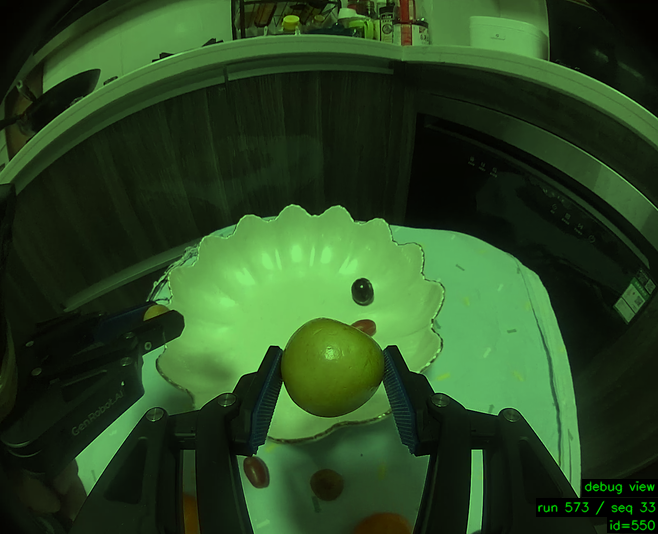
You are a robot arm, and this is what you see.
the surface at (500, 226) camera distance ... 40.1cm
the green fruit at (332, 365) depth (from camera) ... 9.2cm
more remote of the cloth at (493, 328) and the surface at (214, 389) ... the cloth at (493, 328)
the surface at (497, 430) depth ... 5.5cm
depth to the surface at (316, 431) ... 14.4cm
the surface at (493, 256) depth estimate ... 33.8cm
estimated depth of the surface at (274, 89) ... 35.9cm
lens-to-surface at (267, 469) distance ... 16.7cm
